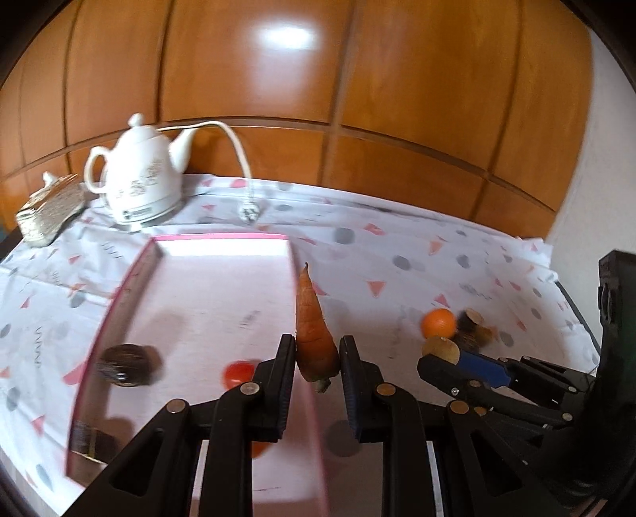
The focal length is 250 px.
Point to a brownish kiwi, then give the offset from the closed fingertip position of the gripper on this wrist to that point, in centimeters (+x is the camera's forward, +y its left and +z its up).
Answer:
[441,347], offset (2.0, -8.9, -1.5)

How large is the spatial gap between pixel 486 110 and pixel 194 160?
25.78 inches

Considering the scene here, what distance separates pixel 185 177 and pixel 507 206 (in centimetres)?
79.8

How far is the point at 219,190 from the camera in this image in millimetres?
441

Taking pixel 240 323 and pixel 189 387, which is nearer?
pixel 189 387

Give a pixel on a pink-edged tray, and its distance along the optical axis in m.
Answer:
(222, 239), 0.292 m

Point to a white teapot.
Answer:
[139, 175]

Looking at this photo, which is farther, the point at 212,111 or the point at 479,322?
the point at 212,111

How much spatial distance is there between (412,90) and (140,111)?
0.582 metres

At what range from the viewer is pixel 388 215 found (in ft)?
1.541

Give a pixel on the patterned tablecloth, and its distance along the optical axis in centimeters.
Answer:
(397, 259), 36.9 centimeters

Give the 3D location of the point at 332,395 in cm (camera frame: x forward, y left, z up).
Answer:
(18.6, -1.4, -9.9)

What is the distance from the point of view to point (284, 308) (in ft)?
0.819

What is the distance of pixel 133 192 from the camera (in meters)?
0.293

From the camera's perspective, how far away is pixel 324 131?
420mm

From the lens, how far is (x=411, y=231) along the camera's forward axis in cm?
44.1

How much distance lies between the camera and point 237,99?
0.364 metres

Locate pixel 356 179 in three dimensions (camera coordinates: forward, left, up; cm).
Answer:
(48.0, -8.7, 20.6)

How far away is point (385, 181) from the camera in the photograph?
18.93 inches

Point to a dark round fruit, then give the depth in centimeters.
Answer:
(127, 365), 13.8 centimeters

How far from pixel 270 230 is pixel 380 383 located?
312 mm

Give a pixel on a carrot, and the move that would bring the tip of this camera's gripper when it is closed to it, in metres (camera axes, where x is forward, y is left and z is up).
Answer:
[314,338], offset (-0.015, 0.000, 0.005)

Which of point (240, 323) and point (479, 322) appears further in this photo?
point (479, 322)
